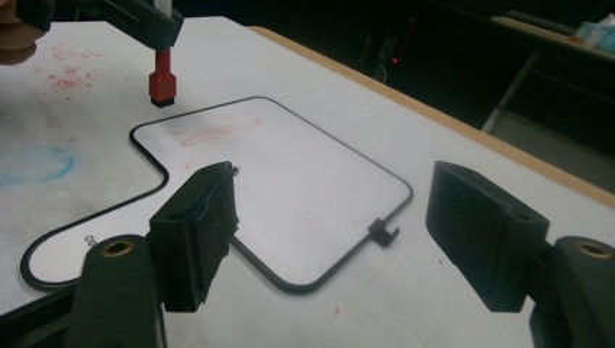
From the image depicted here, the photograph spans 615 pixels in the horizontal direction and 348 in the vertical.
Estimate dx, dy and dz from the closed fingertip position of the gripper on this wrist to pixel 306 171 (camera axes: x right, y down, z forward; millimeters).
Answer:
(-9, -8, 154)

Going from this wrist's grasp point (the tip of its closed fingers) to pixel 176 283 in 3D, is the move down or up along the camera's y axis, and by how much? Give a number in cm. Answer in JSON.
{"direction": "down", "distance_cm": 1.8}

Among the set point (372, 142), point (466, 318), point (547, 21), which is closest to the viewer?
point (466, 318)

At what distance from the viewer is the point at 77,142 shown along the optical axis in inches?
9.56

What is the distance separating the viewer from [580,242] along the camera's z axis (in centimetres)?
6.4

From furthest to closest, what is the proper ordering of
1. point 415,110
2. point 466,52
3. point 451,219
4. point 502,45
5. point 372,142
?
point 466,52 > point 502,45 > point 415,110 > point 372,142 > point 451,219

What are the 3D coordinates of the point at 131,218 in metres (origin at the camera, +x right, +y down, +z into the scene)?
(-0.108, 0.027, 0.193)

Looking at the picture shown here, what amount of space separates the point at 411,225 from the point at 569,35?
1.281 metres

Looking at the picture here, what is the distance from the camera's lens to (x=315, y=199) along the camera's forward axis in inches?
9.50

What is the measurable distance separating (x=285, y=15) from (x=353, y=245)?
1.428m

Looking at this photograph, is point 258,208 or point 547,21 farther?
point 547,21

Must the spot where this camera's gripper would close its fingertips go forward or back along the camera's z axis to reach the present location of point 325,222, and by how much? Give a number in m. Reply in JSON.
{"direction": "forward", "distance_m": 0.112}

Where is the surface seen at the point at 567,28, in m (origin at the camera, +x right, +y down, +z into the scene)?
(0.923, -0.515, 1.109)

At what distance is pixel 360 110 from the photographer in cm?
39.6

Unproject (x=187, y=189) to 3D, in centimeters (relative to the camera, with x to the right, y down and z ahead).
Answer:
(-3.0, 0.4, 8.0)

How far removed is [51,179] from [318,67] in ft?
1.246

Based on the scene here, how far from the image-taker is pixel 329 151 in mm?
300

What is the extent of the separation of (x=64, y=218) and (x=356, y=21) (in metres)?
1.684

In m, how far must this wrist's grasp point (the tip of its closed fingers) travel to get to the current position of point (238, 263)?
0.102

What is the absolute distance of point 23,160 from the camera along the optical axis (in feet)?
0.714

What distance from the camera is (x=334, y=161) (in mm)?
287

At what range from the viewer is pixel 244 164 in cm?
25.8

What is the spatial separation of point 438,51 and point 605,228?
1.613m

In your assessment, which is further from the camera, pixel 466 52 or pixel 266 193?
pixel 466 52

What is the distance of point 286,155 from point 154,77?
119mm

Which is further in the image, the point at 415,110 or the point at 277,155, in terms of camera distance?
the point at 415,110

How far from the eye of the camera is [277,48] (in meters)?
0.519
